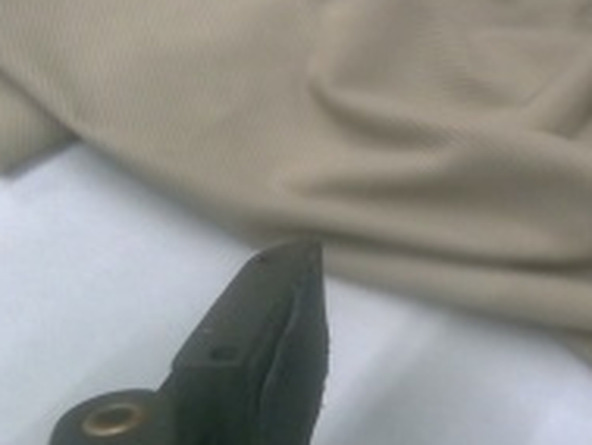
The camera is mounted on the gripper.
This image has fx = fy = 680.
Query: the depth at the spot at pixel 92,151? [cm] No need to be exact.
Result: I'd say 16 centimetres.
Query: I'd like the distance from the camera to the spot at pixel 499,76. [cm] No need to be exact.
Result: The depth is 16 centimetres.
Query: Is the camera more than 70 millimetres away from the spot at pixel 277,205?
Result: Yes
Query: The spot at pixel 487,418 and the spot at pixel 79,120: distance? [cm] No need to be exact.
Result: Around 10 centimetres.
